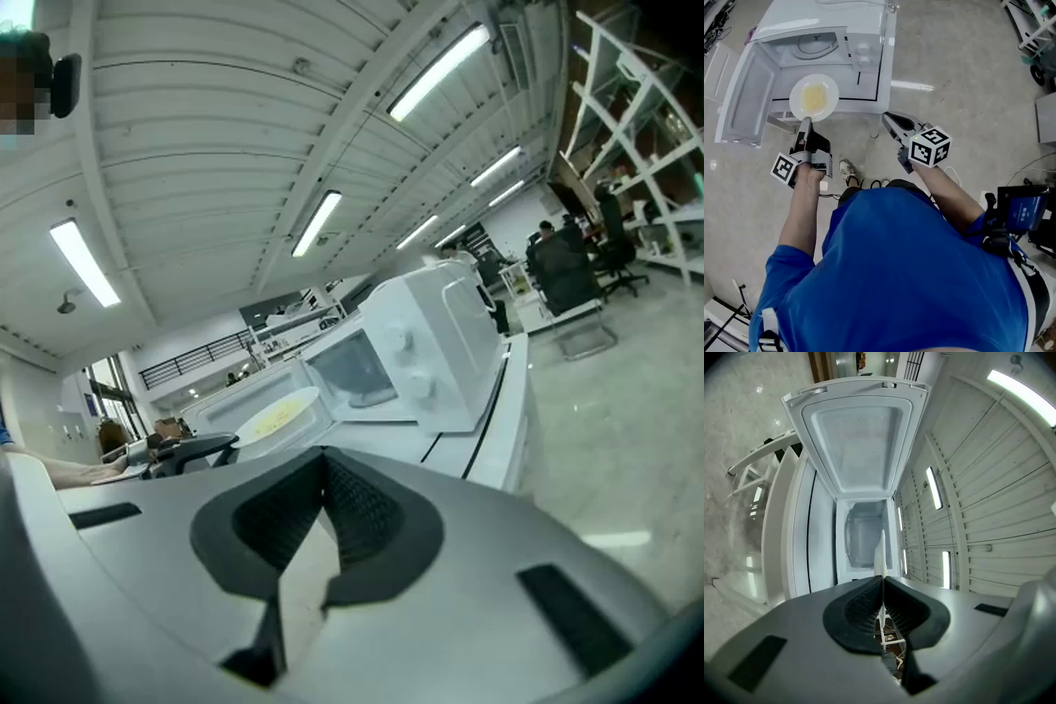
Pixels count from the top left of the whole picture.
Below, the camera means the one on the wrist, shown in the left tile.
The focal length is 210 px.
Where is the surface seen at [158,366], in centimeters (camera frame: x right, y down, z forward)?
(-368.6, 30.7, 299.6)

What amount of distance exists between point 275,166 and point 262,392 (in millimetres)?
2293

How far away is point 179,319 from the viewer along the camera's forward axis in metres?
2.73

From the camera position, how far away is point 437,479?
73mm

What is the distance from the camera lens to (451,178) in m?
3.14

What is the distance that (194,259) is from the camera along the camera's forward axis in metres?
2.06

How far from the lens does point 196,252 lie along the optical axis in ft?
6.44

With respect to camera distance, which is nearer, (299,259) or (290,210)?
(290,210)

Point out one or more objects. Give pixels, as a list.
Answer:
- plate (274,409)

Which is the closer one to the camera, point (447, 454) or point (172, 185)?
point (447, 454)

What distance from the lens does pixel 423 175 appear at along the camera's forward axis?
2.65 metres

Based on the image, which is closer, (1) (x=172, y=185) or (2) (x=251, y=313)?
(1) (x=172, y=185)

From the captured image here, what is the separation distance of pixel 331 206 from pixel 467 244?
3504mm

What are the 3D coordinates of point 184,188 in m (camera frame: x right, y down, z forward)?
(-1.432, -1.457, 1.171)

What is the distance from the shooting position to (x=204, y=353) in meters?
3.42

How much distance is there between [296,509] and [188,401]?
4.44m

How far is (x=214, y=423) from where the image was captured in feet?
1.41

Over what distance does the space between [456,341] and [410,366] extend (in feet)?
0.25
